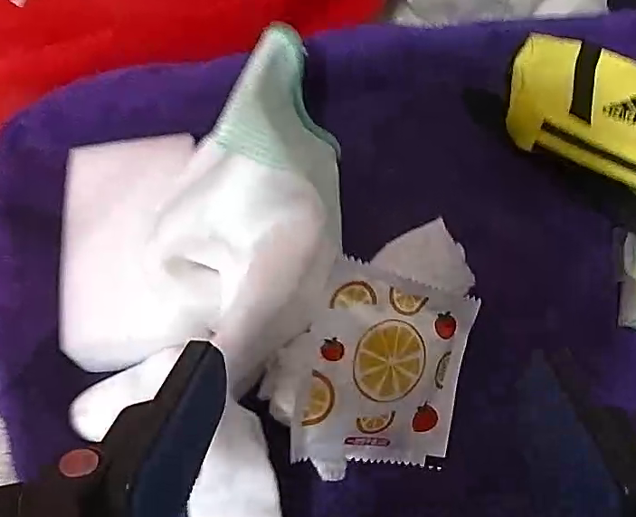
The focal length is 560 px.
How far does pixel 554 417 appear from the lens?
95 millimetres

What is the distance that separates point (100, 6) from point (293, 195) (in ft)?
0.38

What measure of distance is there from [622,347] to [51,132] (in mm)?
245

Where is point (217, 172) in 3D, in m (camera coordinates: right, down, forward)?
(-0.029, -0.024, 0.158)

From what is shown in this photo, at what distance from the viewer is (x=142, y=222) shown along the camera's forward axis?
0.18 metres

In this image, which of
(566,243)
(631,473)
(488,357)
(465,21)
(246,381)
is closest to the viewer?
(631,473)

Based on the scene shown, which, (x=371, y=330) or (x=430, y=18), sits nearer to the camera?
(x=371, y=330)

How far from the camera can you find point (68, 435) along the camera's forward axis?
164 millimetres

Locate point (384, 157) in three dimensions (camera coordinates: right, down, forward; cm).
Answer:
(2.9, -4.4, 23.6)

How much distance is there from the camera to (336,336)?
164 mm

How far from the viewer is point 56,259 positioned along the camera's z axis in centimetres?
18.2

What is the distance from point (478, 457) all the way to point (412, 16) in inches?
8.99

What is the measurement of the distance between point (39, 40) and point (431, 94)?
0.18 meters

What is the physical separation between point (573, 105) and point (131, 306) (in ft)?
0.62

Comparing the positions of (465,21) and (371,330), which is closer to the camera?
(371,330)

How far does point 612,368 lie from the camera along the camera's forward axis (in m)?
0.20

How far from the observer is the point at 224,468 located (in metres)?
0.14

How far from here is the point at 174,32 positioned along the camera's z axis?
0.21m

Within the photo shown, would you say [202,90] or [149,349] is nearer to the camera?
[149,349]

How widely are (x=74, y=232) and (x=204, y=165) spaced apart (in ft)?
0.20

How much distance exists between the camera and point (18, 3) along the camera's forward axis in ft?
0.57

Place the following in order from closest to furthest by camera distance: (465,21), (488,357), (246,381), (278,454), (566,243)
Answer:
1. (246,381)
2. (278,454)
3. (488,357)
4. (566,243)
5. (465,21)

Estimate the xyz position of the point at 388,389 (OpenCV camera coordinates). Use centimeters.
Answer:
(2.2, 4.2, 17.3)
